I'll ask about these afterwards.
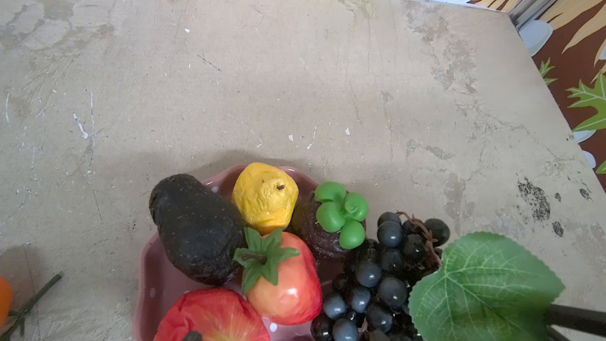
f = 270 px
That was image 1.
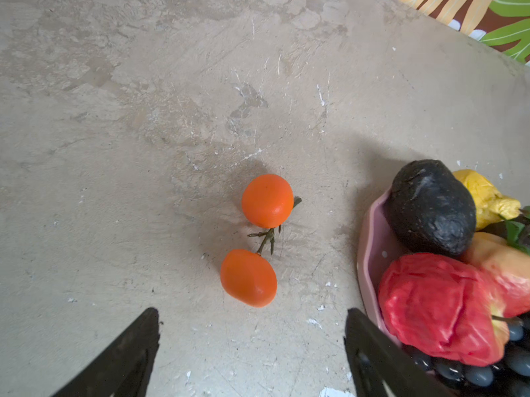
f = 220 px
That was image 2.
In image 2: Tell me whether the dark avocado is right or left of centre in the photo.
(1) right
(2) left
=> (1) right
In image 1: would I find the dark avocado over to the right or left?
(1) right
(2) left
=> (2) left
